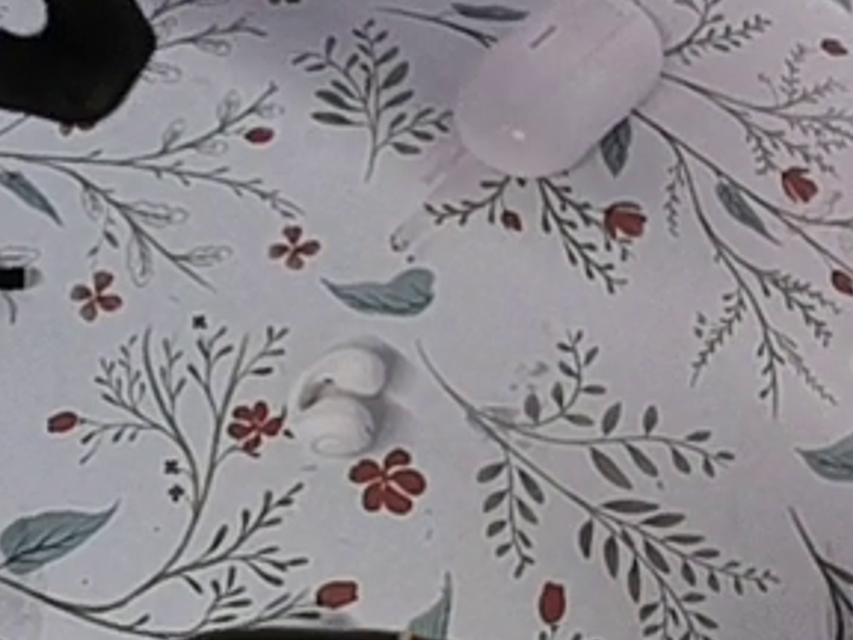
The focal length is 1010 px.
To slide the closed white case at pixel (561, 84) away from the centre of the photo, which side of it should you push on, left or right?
left
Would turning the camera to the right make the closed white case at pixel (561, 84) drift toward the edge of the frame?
no
